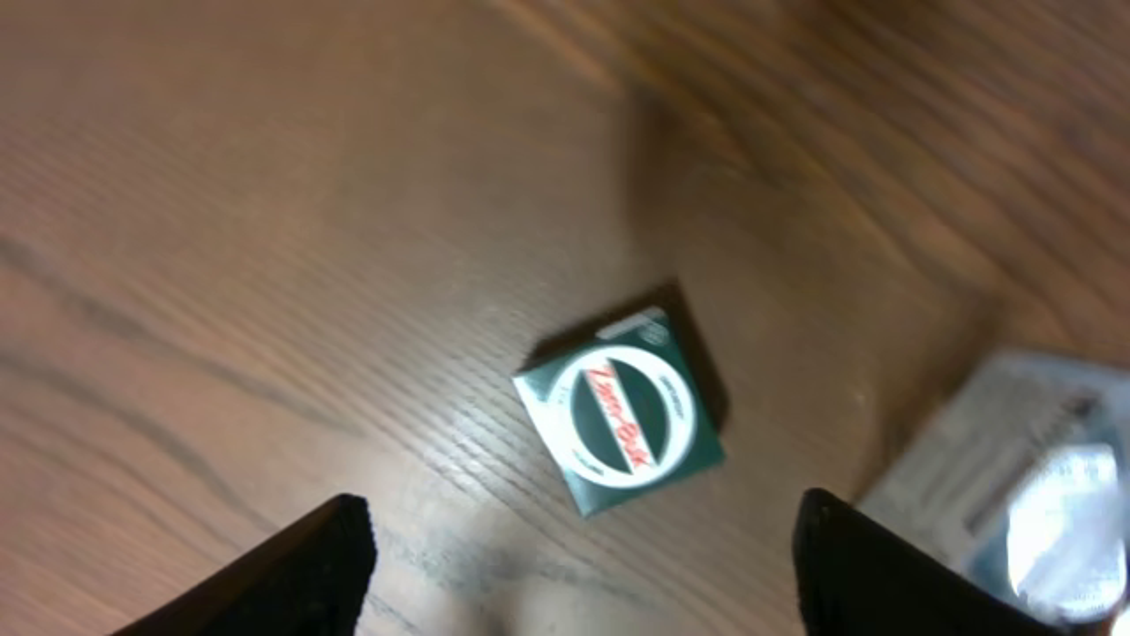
Need depth of the green Zam-Buk box at (610,396) from the camera. (in cm) No need to be exact. Answer in JSON. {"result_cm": 22}
Judging by the image, how wide do you think the green Zam-Buk box at (610,396) is (cm)? No need to be exact. Answer in JSON. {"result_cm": 6}
